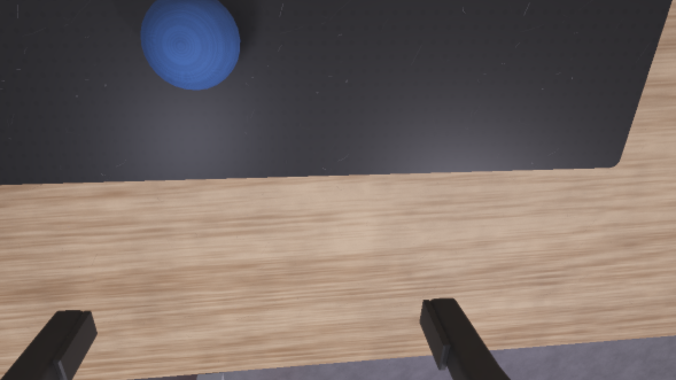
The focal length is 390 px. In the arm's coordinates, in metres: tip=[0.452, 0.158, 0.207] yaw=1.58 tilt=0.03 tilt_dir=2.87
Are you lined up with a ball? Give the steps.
Ball: pixel (189, 39)
Spot straight below the gripper: (274, 129)
Error right in the picture ≈ -0.049 m
Error up in the picture ≈ 0.078 m
Picture right, in the arm's axes = (cos(yaw), sin(yaw)) = (cos(1.58), sin(1.58)) = (-0.009, 1.000)
Picture up, in the arm's axes = (-sin(yaw), cos(yaw)) = (-1.000, -0.009)
Move = error right × picture right + error up × picture up = -0.049 × (-0.009, 1.000) + 0.078 × (-1.000, -0.009) = (-0.078, -0.050) m
New position = tip + move = (0.452, 0.158) + (-0.078, -0.050) = (0.374, 0.108) m
Distance to move = √((-0.078)² + (-0.050)²) = 0.093 m
Lined up (within 0.02 m)? 0.093 ≥ 0.02, so no
